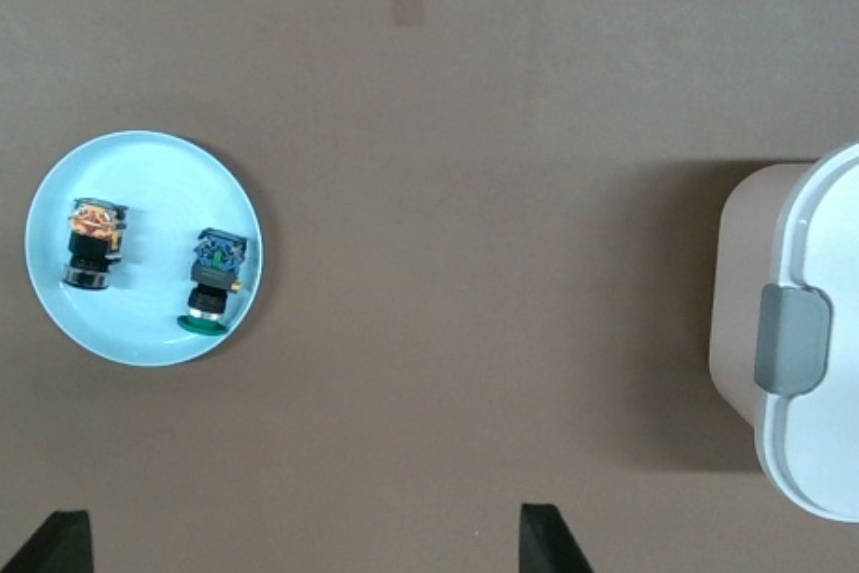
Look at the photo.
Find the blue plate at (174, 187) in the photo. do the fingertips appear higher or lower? In the photo, the fingertips appear lower than the blue plate at (174, 187).
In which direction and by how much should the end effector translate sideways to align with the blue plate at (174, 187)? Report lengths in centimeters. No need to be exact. 13 cm to the left or so.
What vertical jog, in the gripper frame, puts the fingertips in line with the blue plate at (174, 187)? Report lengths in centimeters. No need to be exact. It's 8 cm up.
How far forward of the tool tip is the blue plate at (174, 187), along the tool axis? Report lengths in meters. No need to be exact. Around 0.41 m forward.
